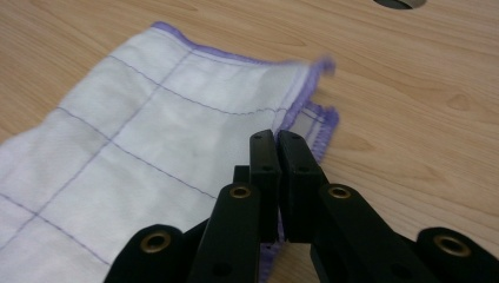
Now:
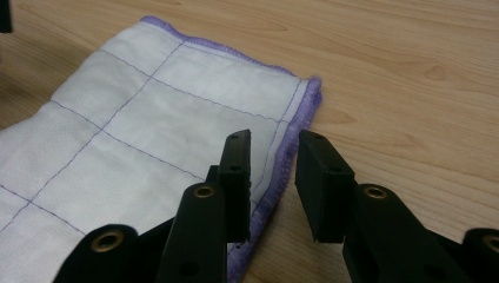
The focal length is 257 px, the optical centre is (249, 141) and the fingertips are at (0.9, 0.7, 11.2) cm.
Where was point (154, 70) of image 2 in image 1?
[163, 78]
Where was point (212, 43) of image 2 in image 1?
[222, 52]
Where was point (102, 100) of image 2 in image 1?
[112, 109]
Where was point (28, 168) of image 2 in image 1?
[36, 178]
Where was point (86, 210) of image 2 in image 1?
[93, 225]
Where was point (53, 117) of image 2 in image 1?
[62, 126]
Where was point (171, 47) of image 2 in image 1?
[180, 55]
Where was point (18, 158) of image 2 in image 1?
[25, 168]
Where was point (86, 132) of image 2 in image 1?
[95, 143]
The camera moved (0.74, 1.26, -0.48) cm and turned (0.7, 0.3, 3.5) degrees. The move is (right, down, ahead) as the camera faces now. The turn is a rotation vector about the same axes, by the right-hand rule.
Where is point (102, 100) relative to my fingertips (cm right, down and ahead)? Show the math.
Match in image 1: (112, 109)
Lens distortion: small
Corrected for the turn = (112, 109) rotated by (-0.7, -0.3, -3.5) degrees = (109, 121)
Parallax in y = 121 - 100 = 21 px
Pixels from centre = 121 - 141 = -20 px
Depth = (focal length × move down - pixels from centre × move ahead) / parallax = (257 × 1.26 - (-20) × (-0.48)) / 21 = (323.82 - 9.6) / 21 = 314.22 / 21 = 15.0 cm
Right of the camera = (x - centre x) × depth / focal length = (102 - 249) × 15.0 / 257 = -8.6 cm
Down from the camera = (y - centre y) × depth / focal length = (100 - 141) × 15.0 / 257 = -2.4 cm
From the fingertips = (right, down, depth) - fingertips = (-8.6, -2.4, 15.0) - (0.9, 0.7, 11.2) = (-9.5, -3.1, 3.8) cm
If I closed now, would that point be between the fingertips? no
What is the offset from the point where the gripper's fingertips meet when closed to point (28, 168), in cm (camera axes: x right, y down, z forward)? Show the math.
Match in image 1: (36, 178)
Lens distortion: small
Corrected for the turn = (36, 178) rotated by (-0.7, -0.3, -3.5) degrees = (36, 194)
Parallax in y = 194 - 168 = 26 px
Pixels from centre = 194 - 141 = 53 px
Depth = (focal length × move down - pixels from centre × move ahead) / parallax = (257 × 1.26 - 53 × (-0.48)) / 26 = (323.82 - (-25.44)) / 26 = 349.26 / 26 = 13.4 cm
Right of the camera = (x - centre x) × depth / focal length = (28 - 249) × 13.4 / 257 = -11.5 cm
Down from the camera = (y - centre y) × depth / focal length = (168 - 141) × 13.4 / 257 = 1.4 cm
From the fingertips = (right, down, depth) - fingertips = (-11.5, 1.4, 13.4) - (0.9, 0.7, 11.2) = (-12.4, 0.7, 2.2) cm
If I closed now, would that point be between the fingertips? no
